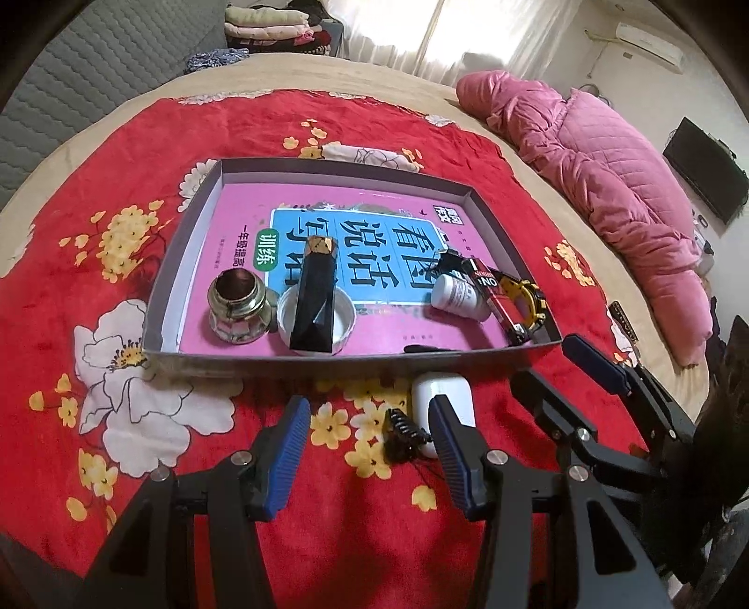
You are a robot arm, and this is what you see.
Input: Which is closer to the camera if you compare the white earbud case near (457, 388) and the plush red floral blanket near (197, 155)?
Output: white earbud case
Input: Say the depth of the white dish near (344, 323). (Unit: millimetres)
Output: 183
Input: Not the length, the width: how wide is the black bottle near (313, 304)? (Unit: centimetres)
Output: 2.0
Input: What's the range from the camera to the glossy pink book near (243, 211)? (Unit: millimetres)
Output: 233
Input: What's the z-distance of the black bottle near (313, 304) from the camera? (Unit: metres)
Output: 0.152
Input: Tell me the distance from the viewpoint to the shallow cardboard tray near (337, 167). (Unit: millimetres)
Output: 272
